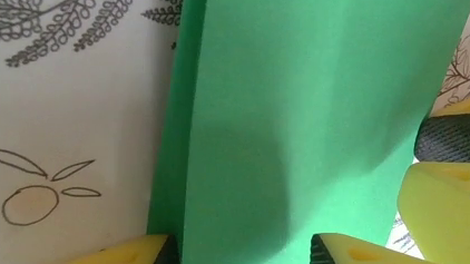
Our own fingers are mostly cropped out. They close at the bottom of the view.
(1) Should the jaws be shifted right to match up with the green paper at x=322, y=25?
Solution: yes
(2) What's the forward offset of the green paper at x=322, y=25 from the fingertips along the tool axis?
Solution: about 1.7 centimeters
